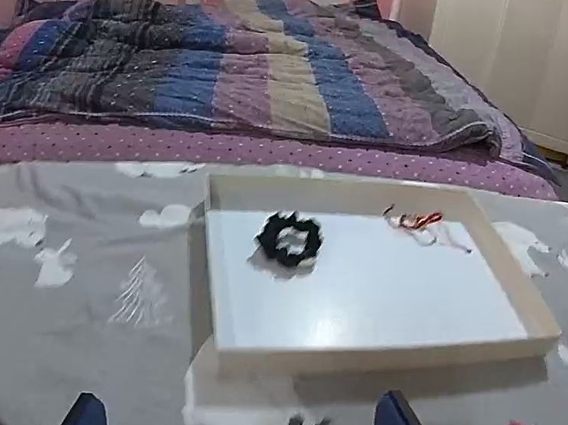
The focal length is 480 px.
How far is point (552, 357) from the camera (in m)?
0.399
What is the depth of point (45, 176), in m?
0.530
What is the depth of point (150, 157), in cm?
115.8
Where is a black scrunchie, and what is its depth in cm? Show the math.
Location: (282, 222)
Edge pixels: (265, 226), (318, 252)
Size in pixels = sqrt((318 - 265)**2 + (252 - 226)**2) = 59 px
Real size ~ 5.8 cm
Depth = focal length * real size / size in pixels = 480 * 5.8 / 59 = 47.2 cm
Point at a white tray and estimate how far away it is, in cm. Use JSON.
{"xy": [381, 299], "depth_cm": 43.6}
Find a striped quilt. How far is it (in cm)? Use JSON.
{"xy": [269, 63], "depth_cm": 154.6}
